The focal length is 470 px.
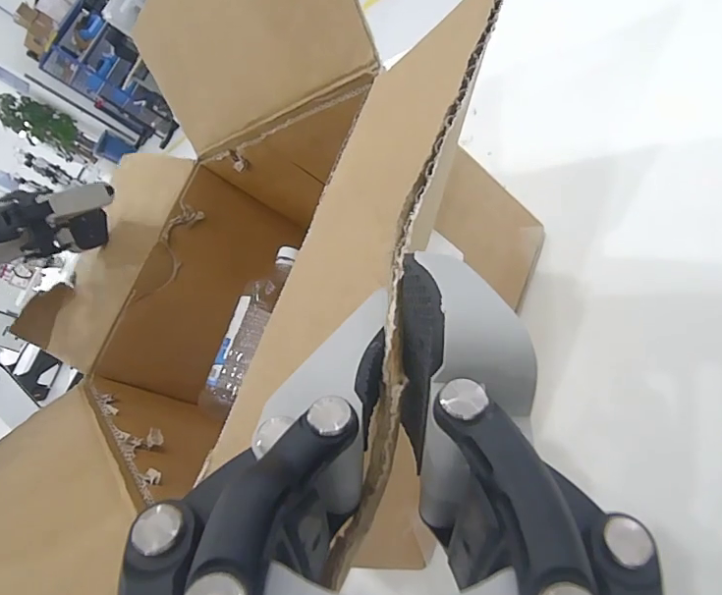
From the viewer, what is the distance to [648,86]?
0.290 m

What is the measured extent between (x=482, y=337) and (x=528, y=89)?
1.183ft

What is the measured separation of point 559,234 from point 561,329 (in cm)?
6.9

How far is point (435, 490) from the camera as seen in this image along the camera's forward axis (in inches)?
3.43

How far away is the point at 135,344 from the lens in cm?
42.2

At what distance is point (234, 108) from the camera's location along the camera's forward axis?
13.95 inches

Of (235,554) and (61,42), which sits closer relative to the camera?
(235,554)

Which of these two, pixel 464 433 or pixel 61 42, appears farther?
pixel 61 42

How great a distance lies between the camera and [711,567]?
174mm

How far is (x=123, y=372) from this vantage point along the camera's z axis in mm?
419

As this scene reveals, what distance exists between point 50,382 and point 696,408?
470.1 cm

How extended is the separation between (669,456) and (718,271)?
9.5 cm

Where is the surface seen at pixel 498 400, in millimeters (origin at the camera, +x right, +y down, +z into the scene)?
(27, 20, 91)

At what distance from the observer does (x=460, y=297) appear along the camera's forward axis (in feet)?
0.329

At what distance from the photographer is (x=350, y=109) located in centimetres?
27.6

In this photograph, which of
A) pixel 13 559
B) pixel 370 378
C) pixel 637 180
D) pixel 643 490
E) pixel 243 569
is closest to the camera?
pixel 243 569

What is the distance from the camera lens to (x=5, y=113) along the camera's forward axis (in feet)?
17.722

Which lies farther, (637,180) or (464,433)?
(637,180)

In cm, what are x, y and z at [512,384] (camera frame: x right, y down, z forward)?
(3.0, 1.7, 9.2)

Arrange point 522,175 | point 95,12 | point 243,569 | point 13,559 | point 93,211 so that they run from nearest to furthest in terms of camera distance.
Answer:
1. point 243,569
2. point 13,559
3. point 522,175
4. point 93,211
5. point 95,12

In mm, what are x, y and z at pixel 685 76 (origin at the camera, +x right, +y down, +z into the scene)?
(204, -141, 272)

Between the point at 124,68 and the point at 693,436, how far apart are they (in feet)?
19.718

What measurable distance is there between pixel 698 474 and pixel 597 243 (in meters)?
0.141
